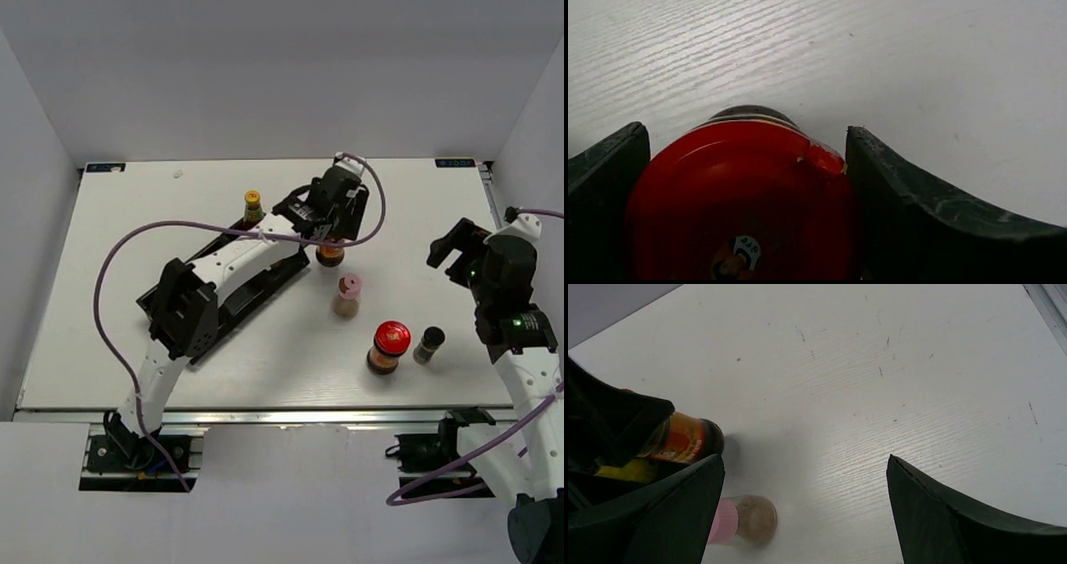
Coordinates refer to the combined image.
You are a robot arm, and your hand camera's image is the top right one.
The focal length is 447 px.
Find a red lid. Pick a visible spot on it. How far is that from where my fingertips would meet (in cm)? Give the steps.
Where the fingertips would meet: at (747, 135), depth ≈ 14.9 cm
Red lid: at (739, 233), depth ≈ 11.2 cm
Ahead = object depth - fingertip depth = 11.2 - 14.9 = -3.7 cm
Right of the fingertips ≈ -0.1 cm
Down from the fingertips ≈ 2.1 cm
Straight-line distance = √(ahead² + right² + down²) = √((-3.7)² + (-0.1)² + 2.1²) = 4.3 cm
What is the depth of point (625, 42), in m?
0.267
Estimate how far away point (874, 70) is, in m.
0.269
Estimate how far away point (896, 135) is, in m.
0.269
